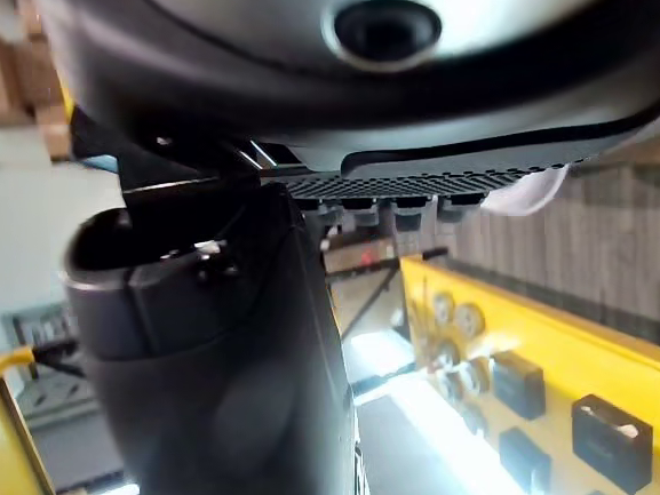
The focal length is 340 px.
pixel <472, 161> farther than pixel <646, 111> by: 2.3 cm
camera proximity pixel <554, 156> vs pixel <651, 20>: Pixel <651, 20>
depth reading for pixel <270, 247>: 6.5 cm
distance camera to pixel <264, 117>: 6.2 cm
3D dist pixel <646, 111> to pixel <283, 124>: 6.4 cm
pixel <283, 124> z-depth: 6.3 cm
